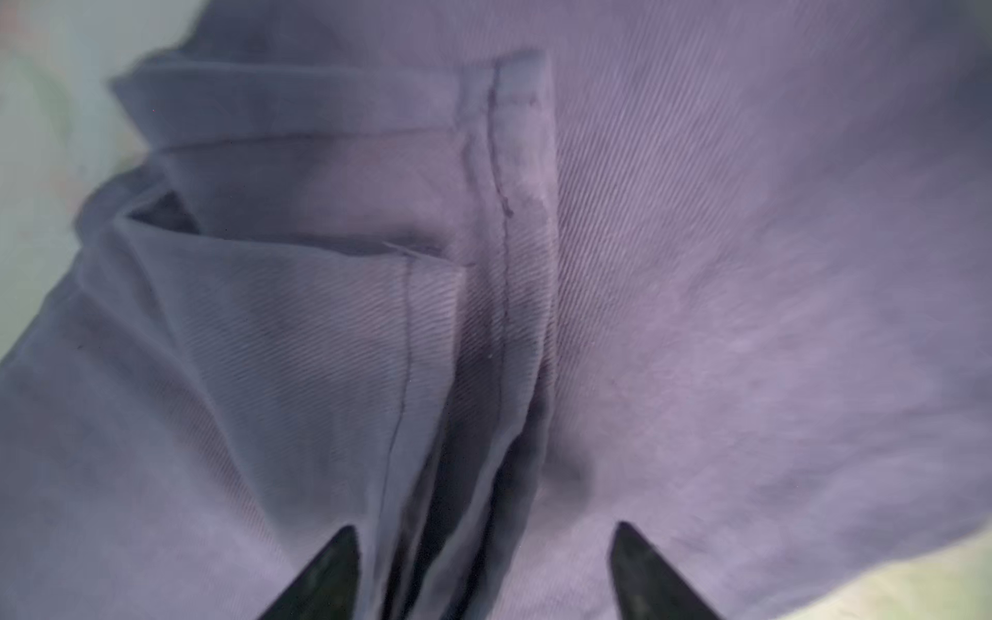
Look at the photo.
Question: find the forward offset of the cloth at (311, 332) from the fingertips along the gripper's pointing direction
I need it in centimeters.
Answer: 2.7 centimeters

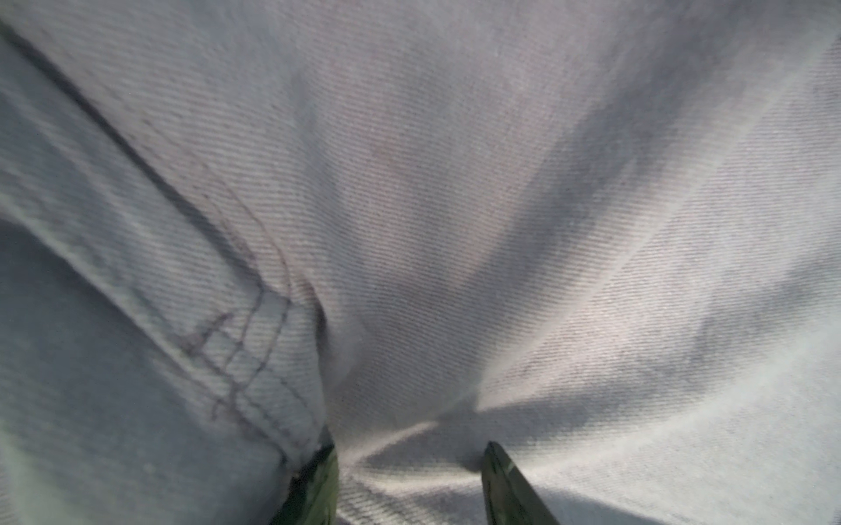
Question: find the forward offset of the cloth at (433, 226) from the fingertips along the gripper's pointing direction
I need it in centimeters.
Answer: 2.1 centimeters

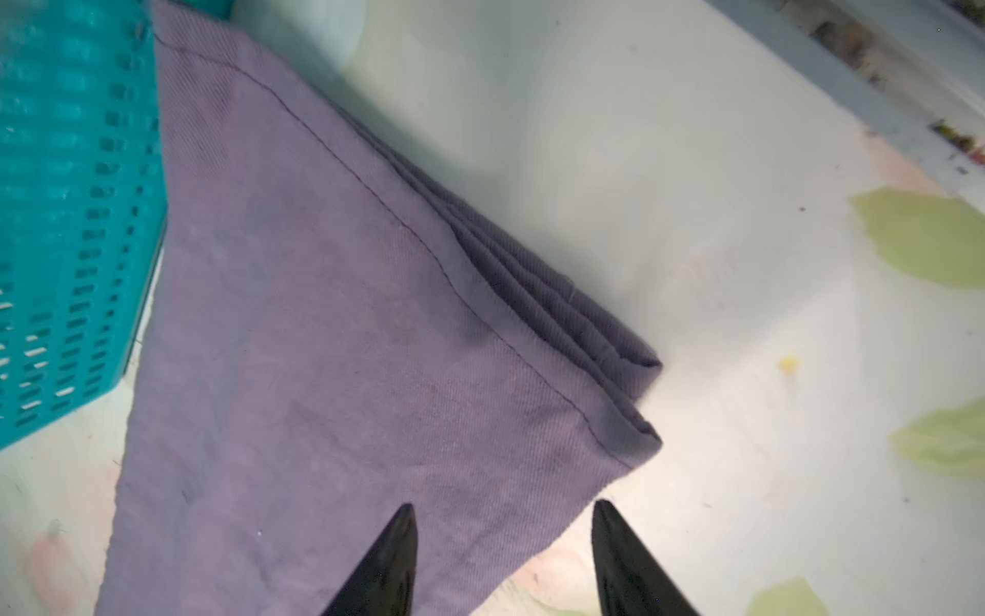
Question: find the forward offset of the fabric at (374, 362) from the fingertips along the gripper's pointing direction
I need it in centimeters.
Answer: 7.0 centimeters

